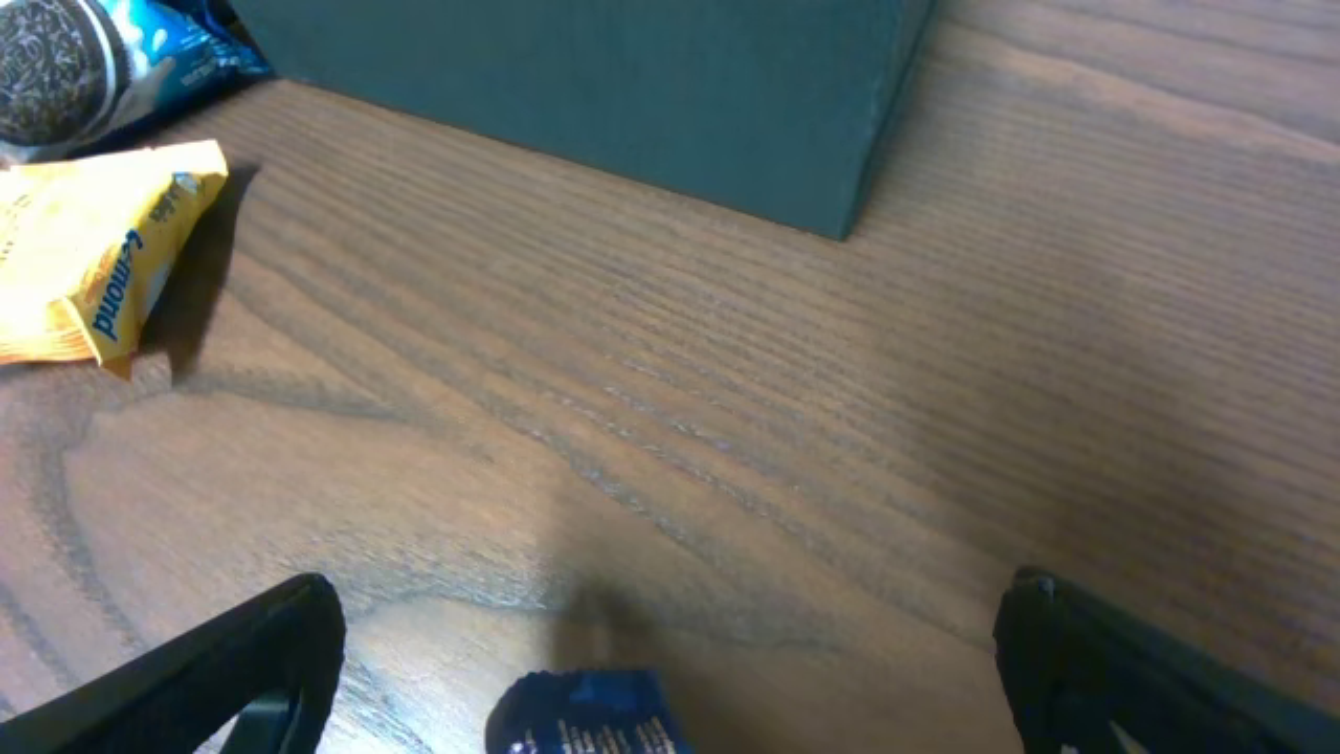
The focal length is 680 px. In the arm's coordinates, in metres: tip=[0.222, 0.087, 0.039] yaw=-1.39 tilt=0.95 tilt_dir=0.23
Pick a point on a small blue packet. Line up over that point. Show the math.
Small blue packet: pixel (589, 711)
Going straight down, the gripper lands at: (680, 667)
Offset right in the picture ≈ -0.016 m
Offset up in the picture ≈ -0.009 m
Picture right, in the arm's axes = (cos(yaw), sin(yaw)) = (cos(-1.39), sin(-1.39)) = (0.180, -0.984)
Picture up, in the arm's axes = (-sin(yaw), cos(yaw)) = (0.984, 0.180)
Move = offset right · picture right + offset up · picture up = -0.016 · (0.180, -0.984) + (-0.009) · (0.984, 0.180) = (-0.012, 0.014) m
New position = tip + move = (0.222, 0.087) + (-0.012, 0.014) = (0.210, 0.101) m
Length of the move = √((-0.012)² + 0.014²) = 0.018 m
Lined up already (within 0.02 m)? 0.018 < 0.02, so yes
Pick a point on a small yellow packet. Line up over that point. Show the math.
Small yellow packet: pixel (99, 212)
Going straight down, the gripper lands at: (680, 667)
Offset right in the picture ≈ -0.150 m
Offset up in the picture ≈ 0.107 m
Picture right, in the arm's axes = (cos(yaw), sin(yaw)) = (cos(-1.39), sin(-1.39)) = (0.180, -0.984)
Picture up, in the arm's axes = (-sin(yaw), cos(yaw)) = (0.984, 0.180)
Move = offset right · picture right + offset up · picture up = -0.150 · (0.180, -0.984) + 0.107 · (0.984, 0.180) = (0.078, 0.167) m
New position = tip + move = (0.222, 0.087) + (0.078, 0.167) = (0.300, 0.254) m
Length of the move = √(0.078² + 0.167²) = 0.184 m
Lined up already (within 0.02 m)? 0.184 ≥ 0.02, so no
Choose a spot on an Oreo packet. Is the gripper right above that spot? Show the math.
Oreo packet: pixel (109, 61)
Going straight down, the gripper lands at: (680, 667)
Offset right in the picture ≈ -0.168 m
Offset up in the picture ≈ 0.164 m
Picture right, in the arm's axes = (cos(yaw), sin(yaw)) = (cos(-1.39), sin(-1.39)) = (0.180, -0.984)
Picture up, in the arm's axes = (-sin(yaw), cos(yaw)) = (0.984, 0.180)
Move = offset right · picture right + offset up · picture up = -0.168 · (0.180, -0.984) + 0.164 · (0.984, 0.180) = (0.131, 0.195) m
New position = tip + move = (0.222, 0.087) + (0.131, 0.195) = (0.353, 0.282) m
Length of the move = √(0.131² + 0.195²) = 0.235 m
Lined up (within 0.02 m)? 0.235 ≥ 0.02, so no
